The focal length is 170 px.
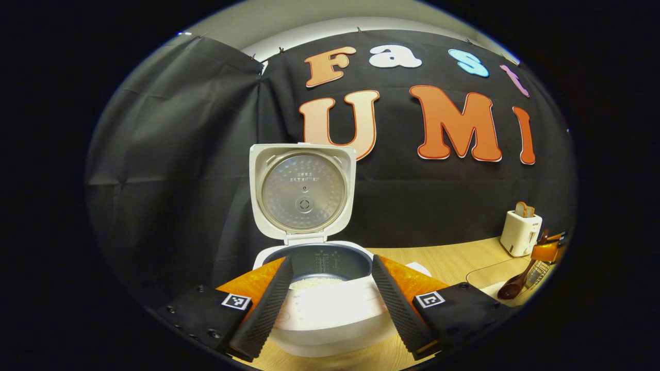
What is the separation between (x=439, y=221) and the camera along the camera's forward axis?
1.579 ft

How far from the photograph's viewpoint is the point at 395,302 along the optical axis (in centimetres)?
7.3

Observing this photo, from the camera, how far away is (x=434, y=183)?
0.45 meters

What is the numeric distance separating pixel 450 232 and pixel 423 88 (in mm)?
580

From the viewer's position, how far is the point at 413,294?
70 mm

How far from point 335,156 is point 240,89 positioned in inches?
29.02

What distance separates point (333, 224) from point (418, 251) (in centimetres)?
38.4

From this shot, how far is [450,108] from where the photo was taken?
0.36 meters

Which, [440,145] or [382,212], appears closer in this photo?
[440,145]

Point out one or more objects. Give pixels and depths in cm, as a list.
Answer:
- little rice [316,281]: 36.9 cm
- cooker [330,309]: 11.5 cm

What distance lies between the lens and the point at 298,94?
0.63 meters

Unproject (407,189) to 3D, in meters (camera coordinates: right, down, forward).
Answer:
(0.248, 0.003, 0.489)

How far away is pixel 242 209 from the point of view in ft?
2.03

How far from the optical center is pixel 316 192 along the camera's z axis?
358mm

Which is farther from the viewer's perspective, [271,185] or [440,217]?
[440,217]

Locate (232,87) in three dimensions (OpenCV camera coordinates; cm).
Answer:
(-48.5, -57.2, 56.0)

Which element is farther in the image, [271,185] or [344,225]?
[344,225]
